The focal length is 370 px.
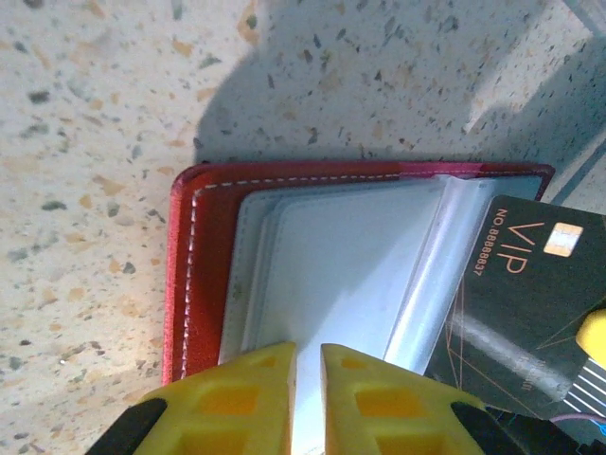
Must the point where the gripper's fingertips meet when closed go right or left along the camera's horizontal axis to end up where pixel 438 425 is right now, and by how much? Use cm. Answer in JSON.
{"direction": "right", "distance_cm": 2.0}

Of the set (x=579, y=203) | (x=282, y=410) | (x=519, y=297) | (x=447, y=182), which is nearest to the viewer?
(x=282, y=410)

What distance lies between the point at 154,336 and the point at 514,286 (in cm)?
11.8

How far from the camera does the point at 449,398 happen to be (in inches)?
2.48

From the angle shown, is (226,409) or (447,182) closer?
(226,409)

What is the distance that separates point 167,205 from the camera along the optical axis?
0.066 metres

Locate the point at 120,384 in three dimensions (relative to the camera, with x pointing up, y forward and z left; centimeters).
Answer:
(-3.4, 7.8, 3.9)

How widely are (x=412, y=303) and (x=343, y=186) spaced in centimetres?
6.4

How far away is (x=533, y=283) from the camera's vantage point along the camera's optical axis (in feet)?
0.417

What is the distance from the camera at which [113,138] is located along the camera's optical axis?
0.183ft

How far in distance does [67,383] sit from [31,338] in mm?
14

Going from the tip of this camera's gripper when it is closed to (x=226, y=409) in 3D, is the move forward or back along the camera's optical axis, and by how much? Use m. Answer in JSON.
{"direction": "back", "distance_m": 0.022}

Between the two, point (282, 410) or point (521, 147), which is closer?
point (282, 410)

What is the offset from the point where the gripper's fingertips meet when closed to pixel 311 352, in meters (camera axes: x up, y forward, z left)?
(0.001, 0.006, -0.001)

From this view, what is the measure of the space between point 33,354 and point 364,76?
0.083 meters

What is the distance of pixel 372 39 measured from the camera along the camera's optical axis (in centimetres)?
7.6

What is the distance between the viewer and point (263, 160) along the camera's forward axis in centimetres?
7.4

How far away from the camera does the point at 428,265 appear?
0.121 meters

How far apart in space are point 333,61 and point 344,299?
57 millimetres

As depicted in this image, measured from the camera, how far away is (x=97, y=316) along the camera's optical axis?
6.8 centimetres

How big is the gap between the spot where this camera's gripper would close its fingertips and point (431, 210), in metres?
0.053

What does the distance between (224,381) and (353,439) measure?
28 mm

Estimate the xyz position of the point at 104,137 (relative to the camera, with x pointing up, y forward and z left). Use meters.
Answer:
(0.013, 0.055, 0.030)

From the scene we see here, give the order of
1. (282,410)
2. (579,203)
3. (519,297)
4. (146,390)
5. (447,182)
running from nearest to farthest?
1. (282,410)
2. (146,390)
3. (447,182)
4. (519,297)
5. (579,203)

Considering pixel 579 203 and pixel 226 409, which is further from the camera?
pixel 579 203

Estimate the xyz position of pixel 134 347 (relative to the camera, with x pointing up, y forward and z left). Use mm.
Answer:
(-25, 76, 35)

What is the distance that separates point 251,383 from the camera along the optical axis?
6.9 centimetres
